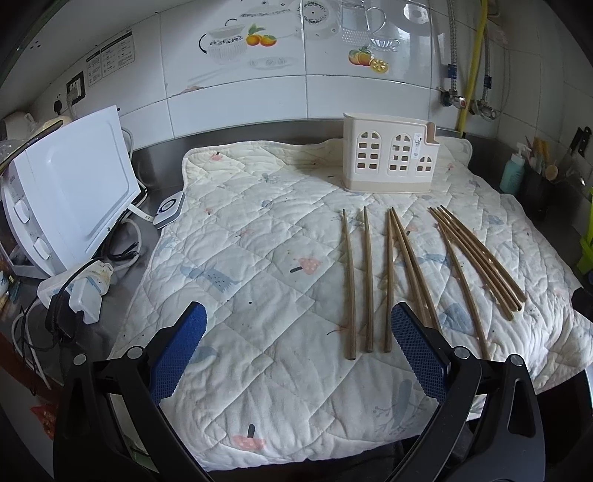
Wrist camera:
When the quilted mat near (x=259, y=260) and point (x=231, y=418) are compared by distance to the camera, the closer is point (x=231, y=418).
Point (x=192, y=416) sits 5 inches from the camera.
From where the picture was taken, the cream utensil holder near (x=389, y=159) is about 15 inches away.
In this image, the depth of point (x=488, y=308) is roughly 8 inches.
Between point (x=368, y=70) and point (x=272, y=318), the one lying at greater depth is point (x=368, y=70).
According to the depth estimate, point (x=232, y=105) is 17 inches from the camera.
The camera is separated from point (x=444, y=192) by 16 inches.
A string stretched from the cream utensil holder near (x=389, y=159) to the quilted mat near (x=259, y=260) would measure 11 inches.
